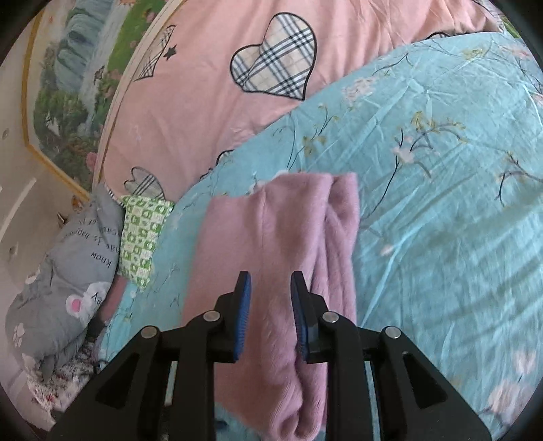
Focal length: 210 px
Q: What distance is the green patterned cloth seen at x=142, y=237 from the camera at in cm? Just the number.
A: 64.6
Q: how far away is pixel x=397, y=111 from the camera in this shot
Use cm. Just the number.
A: 19.3
Q: Pixel x=231, y=90 is how far from the camera in cm? Just the number.
A: 36.1
Q: 38 centimeters — is pixel x=400, y=194 closer than that to the camera?
A: yes
